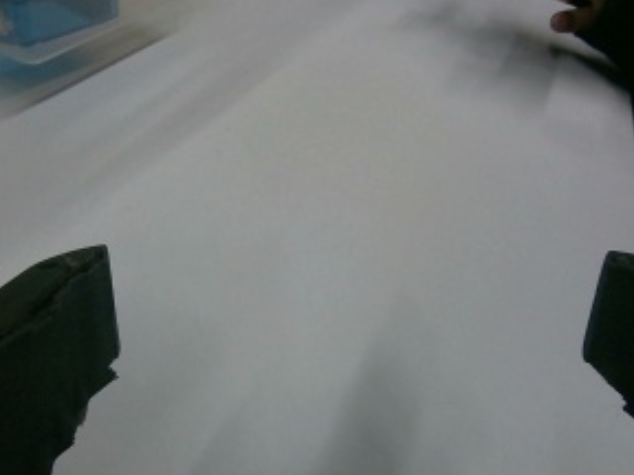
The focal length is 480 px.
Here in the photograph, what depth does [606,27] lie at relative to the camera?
1.287ft

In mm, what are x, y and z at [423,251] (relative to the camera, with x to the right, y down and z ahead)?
(46, 6, 210)

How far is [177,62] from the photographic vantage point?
26.7 cm

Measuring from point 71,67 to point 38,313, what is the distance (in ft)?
0.712

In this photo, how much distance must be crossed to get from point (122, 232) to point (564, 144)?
10.75 inches

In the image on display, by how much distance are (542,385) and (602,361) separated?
0.101m

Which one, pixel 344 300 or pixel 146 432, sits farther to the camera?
pixel 344 300

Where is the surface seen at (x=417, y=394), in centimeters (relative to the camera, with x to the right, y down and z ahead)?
(3.4, 5.3, 16.0)

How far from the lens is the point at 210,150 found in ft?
0.726

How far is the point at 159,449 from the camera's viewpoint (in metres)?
0.128

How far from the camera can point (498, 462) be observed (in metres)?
0.151

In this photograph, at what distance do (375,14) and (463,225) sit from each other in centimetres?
23.3

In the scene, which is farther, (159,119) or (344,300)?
(159,119)

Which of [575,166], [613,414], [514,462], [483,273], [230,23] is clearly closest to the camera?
[514,462]

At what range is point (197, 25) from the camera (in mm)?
303

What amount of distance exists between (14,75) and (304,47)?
17.1 centimetres

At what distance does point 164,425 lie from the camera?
5.23 inches

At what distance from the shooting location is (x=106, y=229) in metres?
0.175

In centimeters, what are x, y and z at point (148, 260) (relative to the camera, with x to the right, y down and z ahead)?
(-6.1, 0.8, 17.1)

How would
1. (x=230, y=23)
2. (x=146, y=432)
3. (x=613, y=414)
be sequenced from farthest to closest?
1. (x=230, y=23)
2. (x=613, y=414)
3. (x=146, y=432)

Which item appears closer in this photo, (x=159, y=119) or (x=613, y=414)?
(x=613, y=414)

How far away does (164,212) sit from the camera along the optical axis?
0.189 meters

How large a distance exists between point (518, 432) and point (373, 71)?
0.237 m
